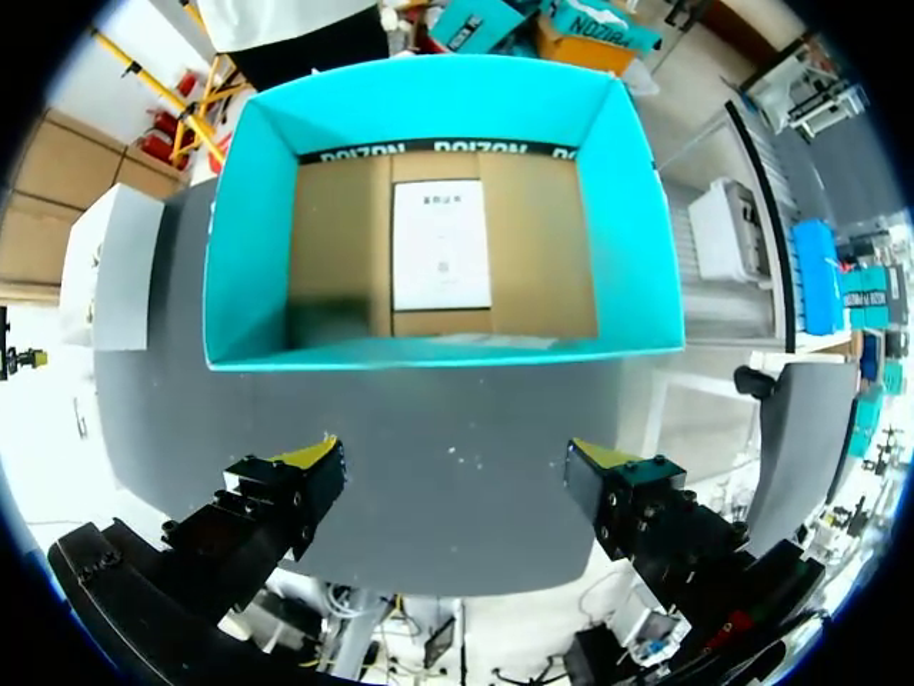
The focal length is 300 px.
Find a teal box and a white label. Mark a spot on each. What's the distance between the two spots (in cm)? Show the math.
Teal box: pixel (316, 115), depth: about 24.6 cm
White label: pixel (439, 215), depth: about 34.4 cm
Offset in the image plane: about 17.3 cm
Depth offset = 34.4 - 24.6 = 9.8 cm
Total distance = sqrt(offset in the image plane^2 + depth offset^2) = sqrt(17.3^2 + 9.8^2) = 19.9 cm
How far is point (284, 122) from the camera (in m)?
0.243
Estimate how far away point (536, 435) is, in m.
0.349
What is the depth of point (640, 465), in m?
0.076
